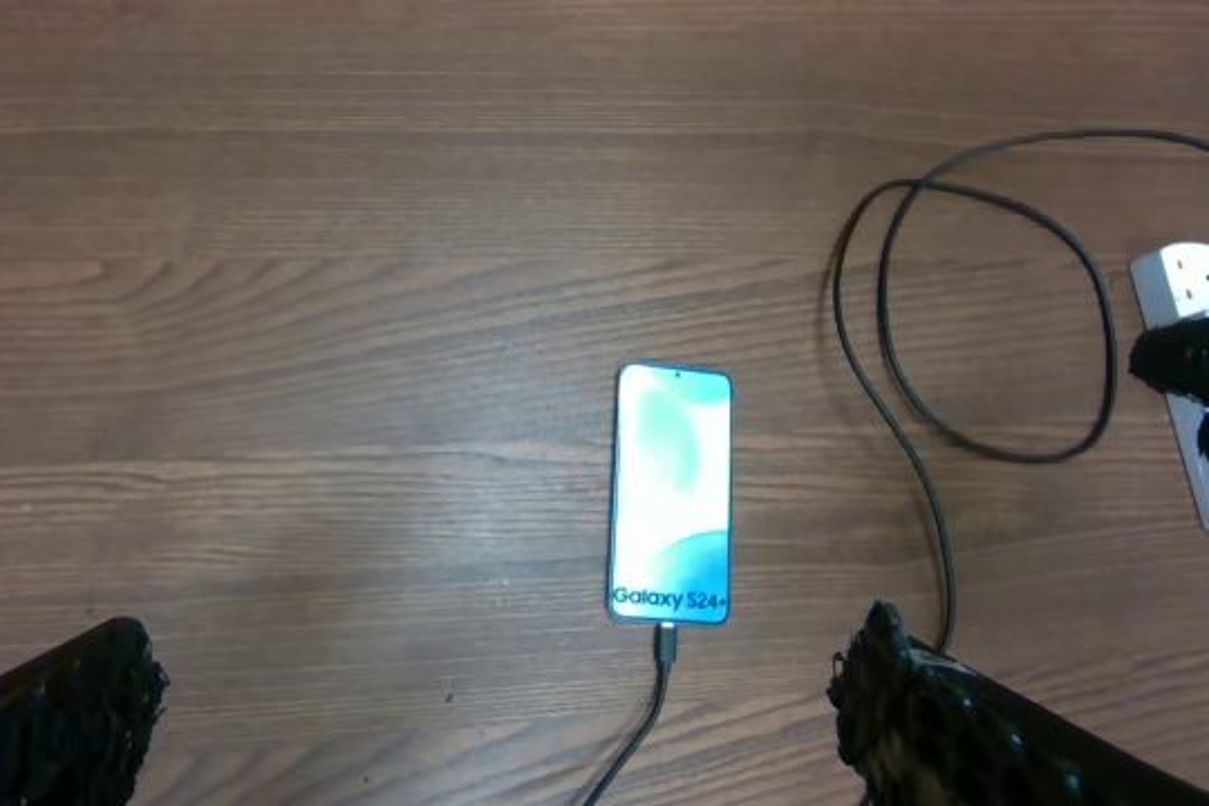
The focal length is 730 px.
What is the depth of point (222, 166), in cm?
46.1
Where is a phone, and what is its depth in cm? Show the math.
Pixel: (672, 518)
Opposite edges: (666, 622), (679, 369)
Size in pixels = √((679 - 666)² + (622 - 369)²) = 253 px
True size ≈ 15.7 cm
Depth = focal length × true size / size in pixels = 730 × 15.7 / 253 = 45.3 cm
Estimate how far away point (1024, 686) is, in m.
0.469
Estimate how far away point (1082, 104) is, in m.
0.576
